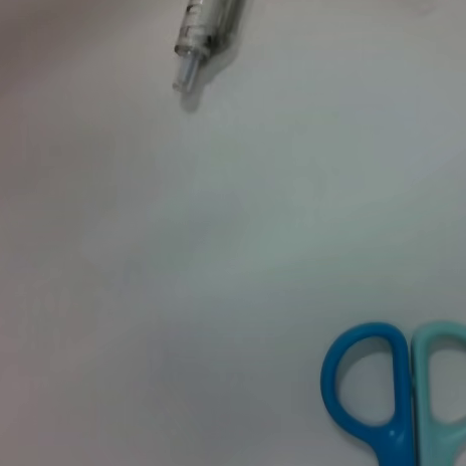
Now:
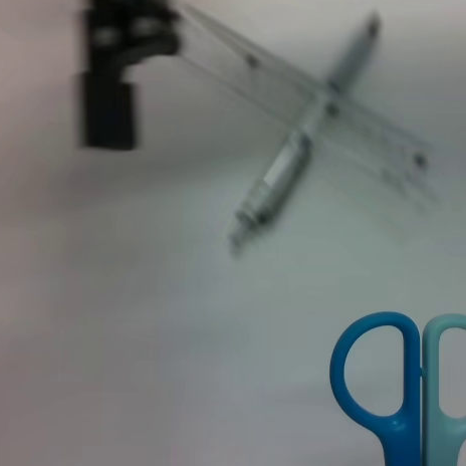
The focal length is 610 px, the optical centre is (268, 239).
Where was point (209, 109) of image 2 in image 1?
out of view
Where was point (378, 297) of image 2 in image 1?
[402, 113]
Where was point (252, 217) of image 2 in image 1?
[196, 45]
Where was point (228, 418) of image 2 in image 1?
[241, 325]
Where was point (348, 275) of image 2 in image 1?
[355, 93]
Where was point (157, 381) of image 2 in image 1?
[138, 303]
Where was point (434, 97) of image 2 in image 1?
out of view
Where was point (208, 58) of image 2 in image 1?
out of view
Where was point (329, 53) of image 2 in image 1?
out of view
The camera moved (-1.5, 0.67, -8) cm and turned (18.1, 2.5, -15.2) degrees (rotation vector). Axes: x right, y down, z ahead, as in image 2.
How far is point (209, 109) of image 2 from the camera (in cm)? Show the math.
In image 1: out of view, so can't triangulate
Estimated depth ≈ 31.0 cm
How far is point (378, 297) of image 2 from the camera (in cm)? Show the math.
In image 1: (402, 113)
Lens distortion: small
With the camera's turn undone = (402, 113) rotated by (-18.1, -2.5, 15.2) degrees = (376, 341)
Parallax in y = 341 − 297 = 44 px
Pixels from centre = 341 − 239 = 102 px
Depth = (focal length × move down − pixels from centre × move ahead) / parallax = (610 × 0.67 − 102 × (-8)) / 44 = (408.7 − (-816)) / 44 = 1224.7 / 44 = 27.8 cm
